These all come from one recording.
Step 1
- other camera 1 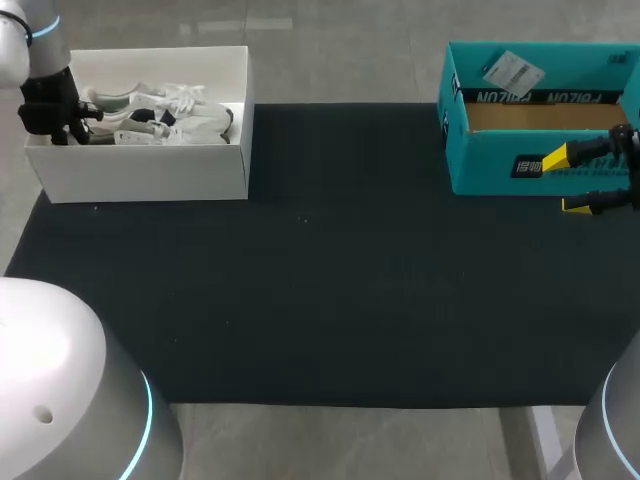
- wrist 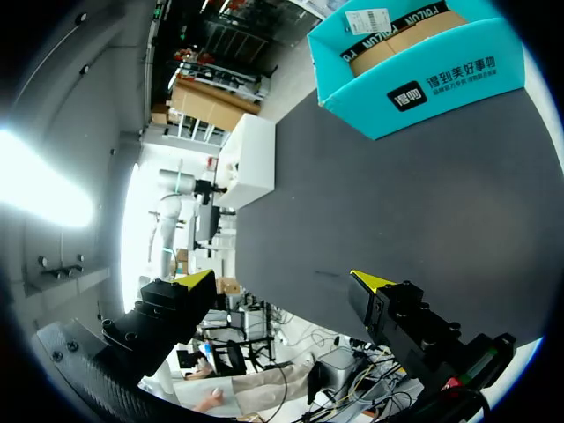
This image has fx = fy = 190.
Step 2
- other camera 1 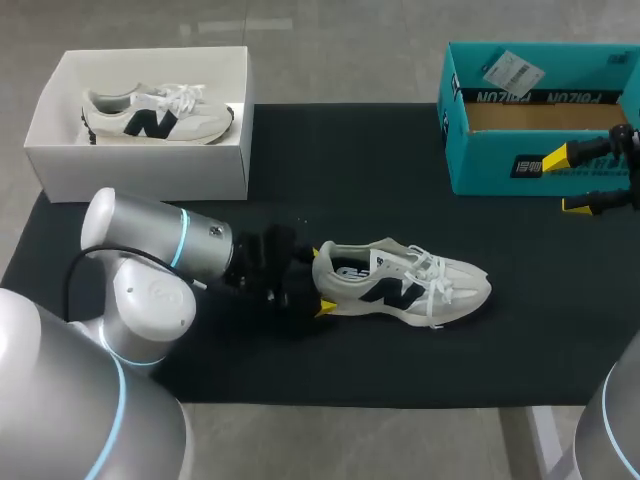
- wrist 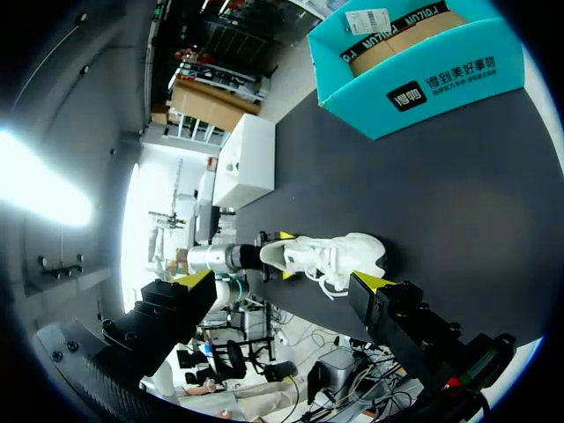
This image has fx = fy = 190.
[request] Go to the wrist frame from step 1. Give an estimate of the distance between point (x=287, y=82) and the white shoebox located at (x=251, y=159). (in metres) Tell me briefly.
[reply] The distance from point (x=287, y=82) to the white shoebox located at (x=251, y=159) is 2.505 meters.
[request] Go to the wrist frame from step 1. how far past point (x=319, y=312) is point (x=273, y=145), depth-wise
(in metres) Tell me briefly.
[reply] Relative to the camera, point (x=273, y=145) is deeper than point (x=319, y=312) by 0.306 meters.
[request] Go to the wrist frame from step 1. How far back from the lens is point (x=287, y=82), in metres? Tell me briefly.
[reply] Looking through the camera, point (x=287, y=82) is about 2.417 meters away.
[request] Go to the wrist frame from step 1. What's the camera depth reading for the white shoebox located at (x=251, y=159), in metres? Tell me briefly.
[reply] The distance from the camera to the white shoebox located at (x=251, y=159) is 0.639 meters.
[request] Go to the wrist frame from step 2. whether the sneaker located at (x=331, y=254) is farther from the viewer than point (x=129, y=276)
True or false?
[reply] False
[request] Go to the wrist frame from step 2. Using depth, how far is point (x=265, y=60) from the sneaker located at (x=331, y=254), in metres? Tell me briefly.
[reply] A straight line from point (x=265, y=60) to the sneaker located at (x=331, y=254) would be 4.844 meters long.
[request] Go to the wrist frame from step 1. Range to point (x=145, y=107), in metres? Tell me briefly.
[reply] From where the picture was taken, point (x=145, y=107) is about 3.351 meters away.
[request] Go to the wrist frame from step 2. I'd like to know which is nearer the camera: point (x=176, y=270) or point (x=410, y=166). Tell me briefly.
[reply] Comparing point (x=176, y=270) with point (x=410, y=166), the nearer to the camera is point (x=410, y=166).
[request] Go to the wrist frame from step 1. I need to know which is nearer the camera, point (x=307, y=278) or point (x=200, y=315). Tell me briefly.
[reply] Between point (x=307, y=278) and point (x=200, y=315), the one more in the foreground is point (x=200, y=315).
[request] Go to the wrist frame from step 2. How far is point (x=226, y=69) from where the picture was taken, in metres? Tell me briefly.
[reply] Point (x=226, y=69) appears at a camera distance of 2.628 meters.
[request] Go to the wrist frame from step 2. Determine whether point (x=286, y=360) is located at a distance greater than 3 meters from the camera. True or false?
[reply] False
